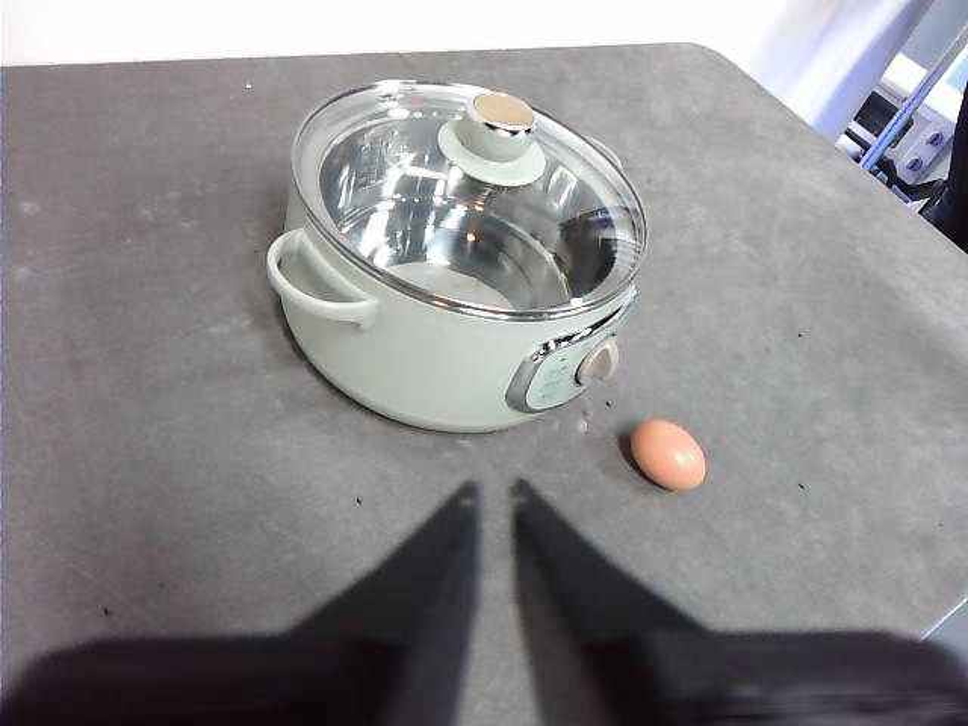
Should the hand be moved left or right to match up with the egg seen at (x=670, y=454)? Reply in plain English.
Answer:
In the photo, the egg seen at (x=670, y=454) is found to the right of the gripper.
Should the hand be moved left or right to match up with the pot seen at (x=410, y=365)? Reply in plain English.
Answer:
In the photo, the pot seen at (x=410, y=365) is found to the left of the gripper.
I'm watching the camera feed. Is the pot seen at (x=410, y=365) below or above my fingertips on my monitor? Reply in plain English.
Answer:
The pot seen at (x=410, y=365) appears above the fingertips in the image.
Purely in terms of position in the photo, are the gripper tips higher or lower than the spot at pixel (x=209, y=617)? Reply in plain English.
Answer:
The gripper tips are higher in the photo.
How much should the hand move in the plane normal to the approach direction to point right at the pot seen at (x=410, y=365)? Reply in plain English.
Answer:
Aligning the claw with the pot seen at (x=410, y=365) in the gripper's frame takes 5 cm left and 7 cm down.
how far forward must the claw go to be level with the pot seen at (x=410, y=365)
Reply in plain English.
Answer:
Only counting the approach direction, the pot seen at (x=410, y=365) is forward of the fingertip plane by 27 cm.
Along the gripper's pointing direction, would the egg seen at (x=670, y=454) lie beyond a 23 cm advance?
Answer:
Yes.
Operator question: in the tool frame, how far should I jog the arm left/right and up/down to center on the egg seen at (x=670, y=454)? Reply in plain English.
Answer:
The sideways and vertical offset from the gripper's axis to the egg seen at (x=670, y=454) is 12 cm right and 16 cm down.
